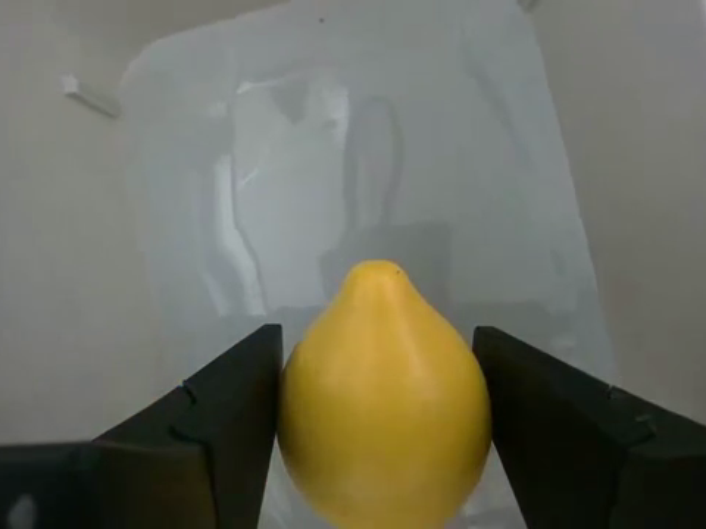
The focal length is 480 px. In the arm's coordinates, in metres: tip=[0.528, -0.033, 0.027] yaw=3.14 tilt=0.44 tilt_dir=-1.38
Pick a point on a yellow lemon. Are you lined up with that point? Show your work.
Yellow lemon: at (381, 426)
Where the gripper would land: (386, 352)
Error right in the image ≈ -0.001 m
Error up in the image ≈ -0.009 m
Image right, in the arm's axes = (cos(yaw), sin(yaw)) = (cos(3.14), sin(3.14)) = (-1.000, 0.002)
Image up, in the arm's axes = (-sin(yaw), cos(yaw)) = (-0.002, -1.000)
Move = error right × image right + error up × image up = -0.001 × (-1.000, 0.002) + (-0.009) × (-0.002, -1.000) = (0.001, 0.009) m
New position = tip + move = (0.528, -0.033) + (0.001, 0.009) = (0.529, -0.024) m
Length of the move = √(0.001² + 0.009²) = 0.009 m
Lined up (within 0.02 m)? 0.009 < 0.02, so yes
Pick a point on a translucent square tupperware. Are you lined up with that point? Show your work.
Translucent square tupperware: at (353, 175)
Where the gripper would land: (386, 352)
Error right in the image ≈ -0.007 m
Error up in the image ≈ 0.043 m
Image right, in the arm's axes = (cos(yaw), sin(yaw)) = (cos(3.14), sin(3.14)) = (-1.000, 0.002)
Image up, in the arm's axes = (-sin(yaw), cos(yaw)) = (-0.002, -1.000)
Move = error right × image right + error up × image up = -0.007 × (-1.000, 0.002) + 0.043 × (-0.002, -1.000) = (0.007, -0.043) m
New position = tip + move = (0.528, -0.033) + (0.007, -0.043) = (0.535, -0.076) m
Length of the move = √(0.007² + (-0.043)²) = 0.044 m
Lined up (within 0.02 m)? 0.044 ≥ 0.02, so no
